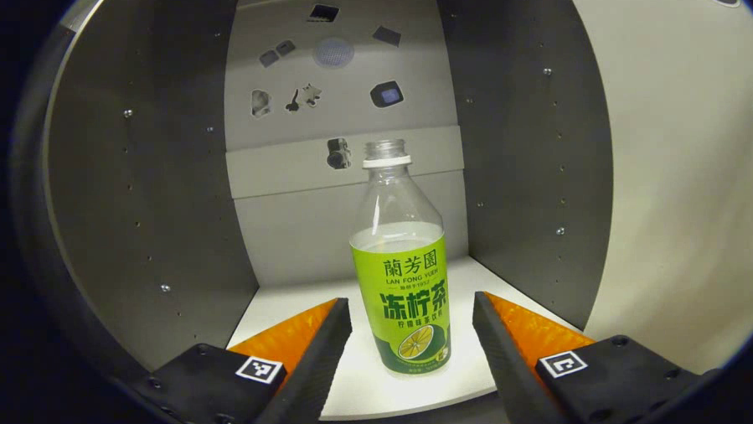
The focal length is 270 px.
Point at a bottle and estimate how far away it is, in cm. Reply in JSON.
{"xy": [399, 235], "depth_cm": 14.9}
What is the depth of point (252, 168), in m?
0.34
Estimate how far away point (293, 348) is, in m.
0.08
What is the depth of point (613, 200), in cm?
14.7
